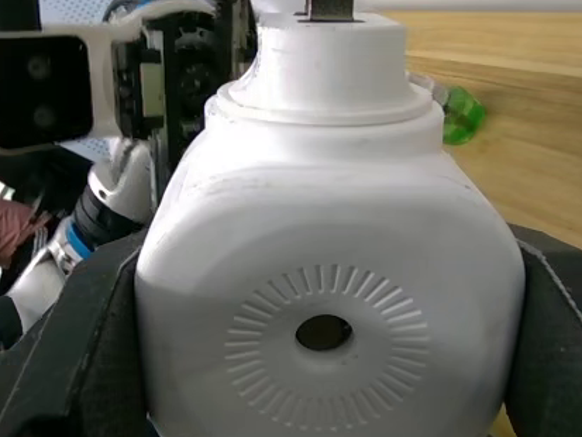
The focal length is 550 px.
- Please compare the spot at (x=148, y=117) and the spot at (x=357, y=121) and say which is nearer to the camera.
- the spot at (x=357, y=121)
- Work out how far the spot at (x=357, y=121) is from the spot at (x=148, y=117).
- roughly 0.144 m
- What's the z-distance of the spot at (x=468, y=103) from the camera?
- roughly 0.466 m
